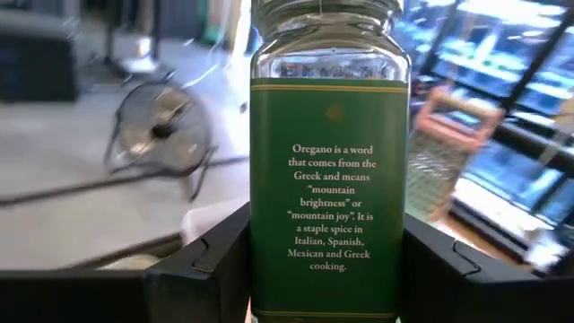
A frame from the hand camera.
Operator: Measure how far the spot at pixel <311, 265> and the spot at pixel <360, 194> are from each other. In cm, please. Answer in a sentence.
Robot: Measured point to point, the spot at pixel <311, 265> and the spot at pixel <360, 194> are 2.3 cm apart.
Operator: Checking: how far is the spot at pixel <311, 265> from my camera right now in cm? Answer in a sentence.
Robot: As far as I can tell, the spot at pixel <311, 265> is 7.9 cm from the camera.
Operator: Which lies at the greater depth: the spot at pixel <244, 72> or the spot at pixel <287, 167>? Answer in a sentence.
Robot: Of the spot at pixel <244, 72> and the spot at pixel <287, 167>, the camera is farther from the spot at pixel <244, 72>.
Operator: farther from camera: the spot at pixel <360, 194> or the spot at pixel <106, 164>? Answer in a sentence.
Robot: Of the spot at pixel <360, 194> and the spot at pixel <106, 164>, the one sitting further away is the spot at pixel <106, 164>.
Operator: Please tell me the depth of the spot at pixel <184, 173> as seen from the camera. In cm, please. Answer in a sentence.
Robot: The distance from the camera to the spot at pixel <184, 173> is 172.6 cm.
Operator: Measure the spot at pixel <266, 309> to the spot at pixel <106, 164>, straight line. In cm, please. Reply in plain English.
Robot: Straight-line distance, the spot at pixel <266, 309> to the spot at pixel <106, 164>: 198.5 cm.
